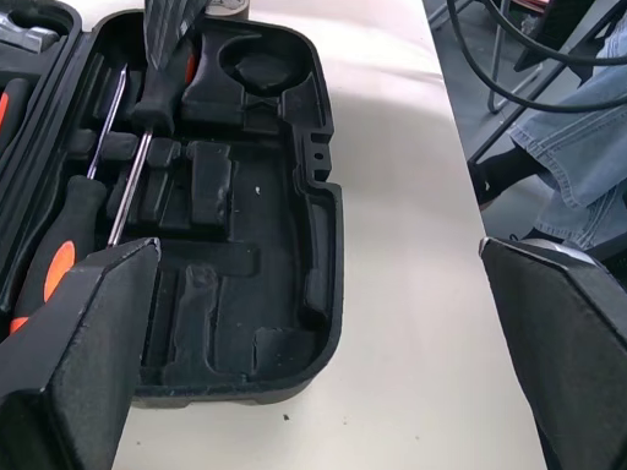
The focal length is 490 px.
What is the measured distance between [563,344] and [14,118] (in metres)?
0.253

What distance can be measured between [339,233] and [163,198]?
0.086 metres

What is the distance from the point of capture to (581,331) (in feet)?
0.243

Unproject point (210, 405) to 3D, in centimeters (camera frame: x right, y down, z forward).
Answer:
(-4.0, 6.7, 18.6)

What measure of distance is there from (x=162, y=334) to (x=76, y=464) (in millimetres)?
128

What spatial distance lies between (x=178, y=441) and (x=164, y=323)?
1.76 inches

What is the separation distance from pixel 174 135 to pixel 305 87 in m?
0.083

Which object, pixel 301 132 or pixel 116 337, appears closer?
pixel 116 337

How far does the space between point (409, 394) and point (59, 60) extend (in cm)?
25.2

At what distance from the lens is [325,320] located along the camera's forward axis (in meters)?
0.202

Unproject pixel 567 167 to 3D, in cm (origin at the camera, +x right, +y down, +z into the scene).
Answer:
(47.0, -12.7, 92.1)

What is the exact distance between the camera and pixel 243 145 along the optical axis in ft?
0.898

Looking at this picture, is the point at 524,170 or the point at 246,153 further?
the point at 524,170

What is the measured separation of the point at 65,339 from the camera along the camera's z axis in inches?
2.44

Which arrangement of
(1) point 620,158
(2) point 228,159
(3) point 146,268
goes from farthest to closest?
(1) point 620,158 → (2) point 228,159 → (3) point 146,268

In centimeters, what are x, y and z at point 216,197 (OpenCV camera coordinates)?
(-4.6, -1.8, 22.7)

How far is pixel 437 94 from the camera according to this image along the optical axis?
0.353 meters

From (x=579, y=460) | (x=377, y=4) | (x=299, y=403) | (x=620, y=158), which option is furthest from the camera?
(x=620, y=158)

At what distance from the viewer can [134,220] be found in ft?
0.723

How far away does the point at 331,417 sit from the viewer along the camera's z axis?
7.72 inches

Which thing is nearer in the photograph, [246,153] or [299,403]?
[299,403]

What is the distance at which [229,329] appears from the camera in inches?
7.90

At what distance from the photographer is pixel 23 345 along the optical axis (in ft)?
0.201
